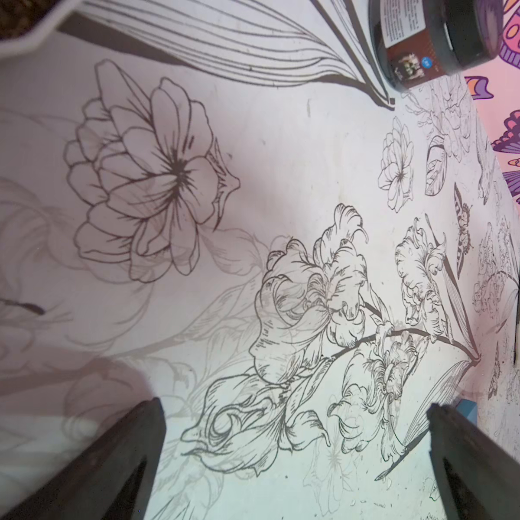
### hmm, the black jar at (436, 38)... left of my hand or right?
Should be right.

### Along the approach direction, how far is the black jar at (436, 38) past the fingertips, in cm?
About 13.9 cm, forward only.

